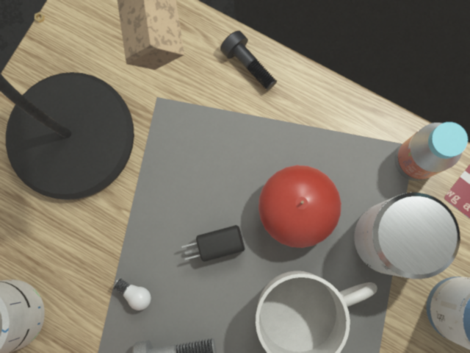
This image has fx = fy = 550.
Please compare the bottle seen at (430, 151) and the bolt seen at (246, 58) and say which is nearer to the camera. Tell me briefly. Going with the bottle.
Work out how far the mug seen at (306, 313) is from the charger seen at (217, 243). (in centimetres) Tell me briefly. Straight line: 11.7 cm.
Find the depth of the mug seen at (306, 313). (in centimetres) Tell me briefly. About 56.9 cm from the camera.
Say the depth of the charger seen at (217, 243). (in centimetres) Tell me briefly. The camera is 55.8 cm from the charger seen at (217, 243).
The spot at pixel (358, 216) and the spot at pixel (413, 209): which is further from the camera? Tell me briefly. That would be the spot at pixel (358, 216).
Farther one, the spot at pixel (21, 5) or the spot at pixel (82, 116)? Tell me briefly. I think the spot at pixel (21, 5).
